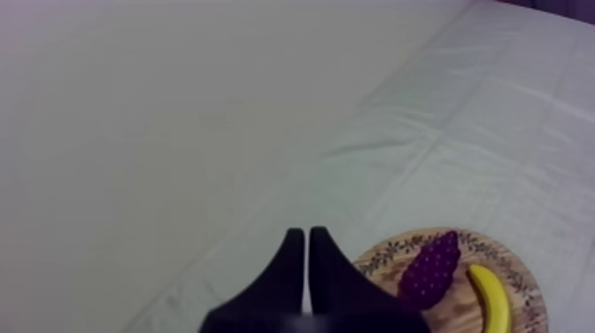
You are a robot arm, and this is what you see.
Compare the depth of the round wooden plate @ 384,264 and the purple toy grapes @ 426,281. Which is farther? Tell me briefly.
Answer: Probably the round wooden plate.
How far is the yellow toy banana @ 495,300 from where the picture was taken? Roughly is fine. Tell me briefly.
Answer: Depth: 0.37 metres.
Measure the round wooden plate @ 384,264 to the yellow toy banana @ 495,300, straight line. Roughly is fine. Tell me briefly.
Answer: Looks like 0.18 metres.
